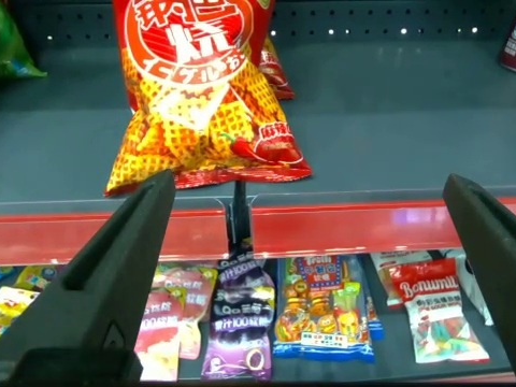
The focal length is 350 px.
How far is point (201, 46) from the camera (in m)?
0.241
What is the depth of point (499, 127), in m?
0.344
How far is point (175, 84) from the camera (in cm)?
23.8
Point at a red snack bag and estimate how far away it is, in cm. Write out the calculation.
Position in the image: (426, 280)
Opposite edges: (422, 262), (452, 359)
Size in the image = √((452 − 422)² + (359 − 262)²) = 102 px
Real size ≈ 17.1 cm
Distance from the camera = focal length × real size / size in the image = 350 × 17.1 / 102 = 58.7 cm
